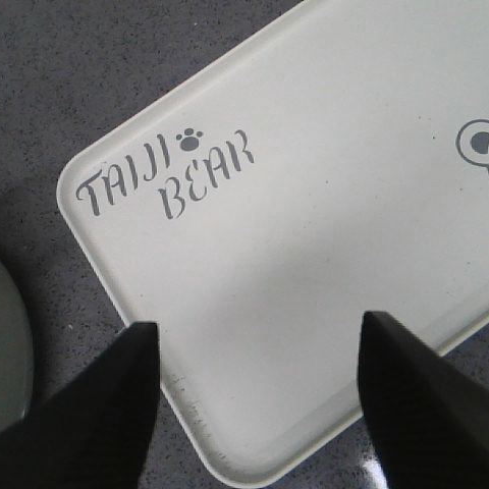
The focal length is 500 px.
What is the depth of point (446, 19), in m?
0.382
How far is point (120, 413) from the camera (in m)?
0.089
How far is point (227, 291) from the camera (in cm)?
34.4
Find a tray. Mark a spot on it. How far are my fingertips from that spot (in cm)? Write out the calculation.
Where the fingertips would meet: pixel (257, 349), depth ≈ 12.0 cm
Tray: pixel (349, 205), depth ≈ 34.9 cm
Ahead = object depth - fingertip depth = 34.9 - 12.0 = 22.9 cm
Right of the fingertips ≈ 6.4 cm
Down from the fingertips ≈ -4.2 cm
Distance = √(ahead² + right² + down²) = √(22.9² + 6.4² + (-4.2)²) = 24.1 cm
